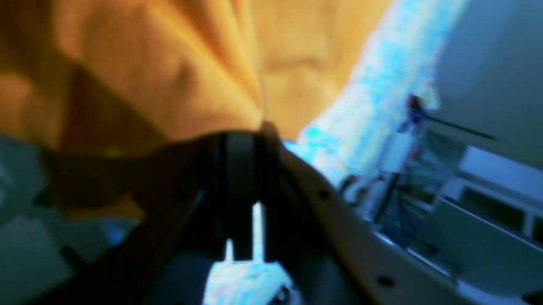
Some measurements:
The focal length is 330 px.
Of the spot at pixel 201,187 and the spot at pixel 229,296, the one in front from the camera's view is the spot at pixel 201,187.
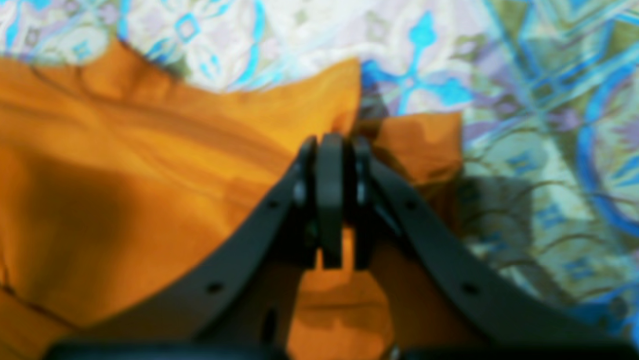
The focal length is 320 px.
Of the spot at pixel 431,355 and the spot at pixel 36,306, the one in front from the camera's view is the spot at pixel 431,355.
